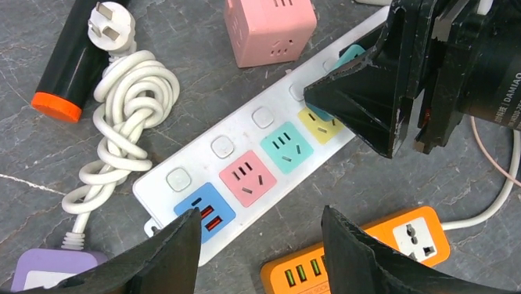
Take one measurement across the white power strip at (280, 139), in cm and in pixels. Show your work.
True size ≈ 7.6 cm
Endpoints: (252, 99), (306, 176)
Size in pixels = √((306 − 252)² + (176 − 99)²) = 94 px
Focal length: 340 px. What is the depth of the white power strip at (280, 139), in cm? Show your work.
Distance = focal length × true size ÷ size in pixels = 340 × 7.6 ÷ 94 = 27.5 cm
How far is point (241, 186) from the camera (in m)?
0.260
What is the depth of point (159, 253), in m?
0.093
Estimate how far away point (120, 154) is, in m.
0.240
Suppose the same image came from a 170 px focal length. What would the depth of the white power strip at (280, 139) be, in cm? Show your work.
Distance = focal length × true size ÷ size in pixels = 170 × 7.6 ÷ 94 = 13.7 cm
